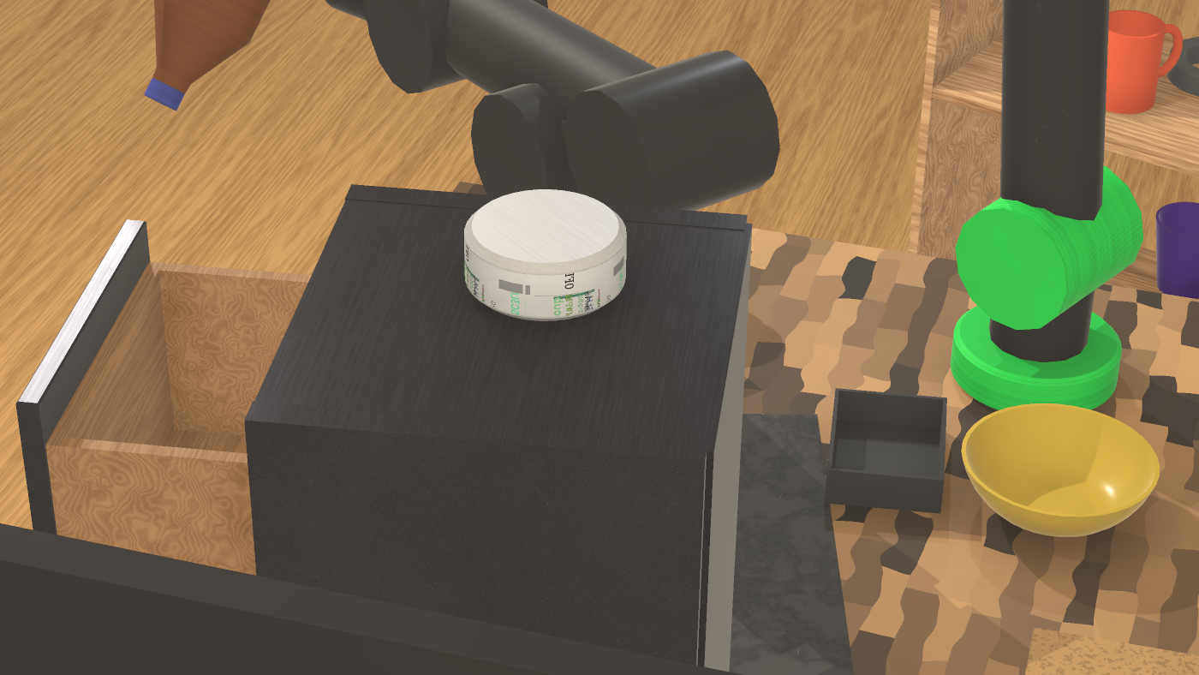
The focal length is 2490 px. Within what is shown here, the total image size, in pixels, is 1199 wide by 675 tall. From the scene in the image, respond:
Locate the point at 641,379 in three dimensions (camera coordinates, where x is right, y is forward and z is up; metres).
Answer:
(0.021, 1.240, -0.021)

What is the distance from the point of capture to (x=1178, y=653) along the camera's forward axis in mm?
1480

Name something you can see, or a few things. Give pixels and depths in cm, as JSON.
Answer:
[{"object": "bowl", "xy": [1059, 468], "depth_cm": 174.1}]

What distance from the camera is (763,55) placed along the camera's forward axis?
13.023 feet

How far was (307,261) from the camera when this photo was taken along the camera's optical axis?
11.187 ft

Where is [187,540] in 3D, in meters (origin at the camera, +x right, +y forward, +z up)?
(-0.212, 1.284, -0.105)

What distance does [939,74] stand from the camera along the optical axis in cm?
264.9

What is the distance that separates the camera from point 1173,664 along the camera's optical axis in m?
1.471

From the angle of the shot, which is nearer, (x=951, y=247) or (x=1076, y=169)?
(x=1076, y=169)

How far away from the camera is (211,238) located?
11.351 feet

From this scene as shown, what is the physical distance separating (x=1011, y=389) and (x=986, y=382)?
2.0 cm

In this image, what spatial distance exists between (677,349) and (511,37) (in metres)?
0.555

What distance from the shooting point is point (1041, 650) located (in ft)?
4.856

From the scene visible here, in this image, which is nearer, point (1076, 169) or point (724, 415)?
point (724, 415)

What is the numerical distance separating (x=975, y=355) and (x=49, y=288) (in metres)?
1.838

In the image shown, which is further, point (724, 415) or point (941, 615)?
point (941, 615)

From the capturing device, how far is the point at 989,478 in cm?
172.0

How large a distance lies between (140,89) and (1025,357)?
2.310m
